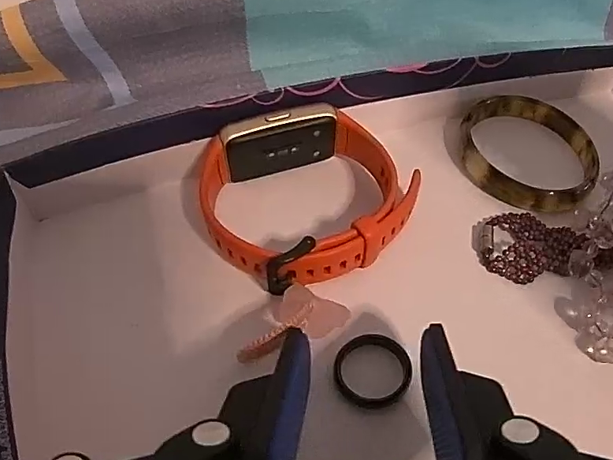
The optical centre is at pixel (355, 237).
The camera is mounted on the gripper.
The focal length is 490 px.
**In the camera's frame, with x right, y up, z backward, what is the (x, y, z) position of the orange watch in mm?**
-28, 26, -166

